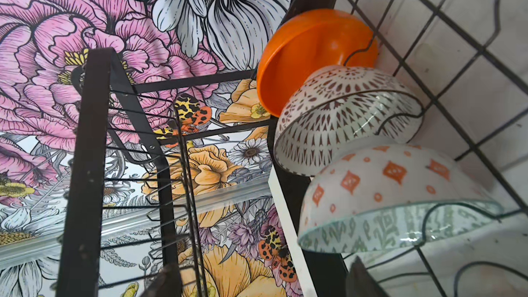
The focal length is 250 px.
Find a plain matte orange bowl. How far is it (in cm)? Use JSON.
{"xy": [310, 56], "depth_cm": 23.4}
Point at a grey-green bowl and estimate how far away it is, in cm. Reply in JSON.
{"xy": [385, 184], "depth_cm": 12.3}
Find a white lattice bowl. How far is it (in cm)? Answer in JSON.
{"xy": [343, 113], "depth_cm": 23.5}
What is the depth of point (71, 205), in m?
0.131
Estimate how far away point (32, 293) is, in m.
0.617
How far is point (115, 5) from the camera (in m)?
0.276
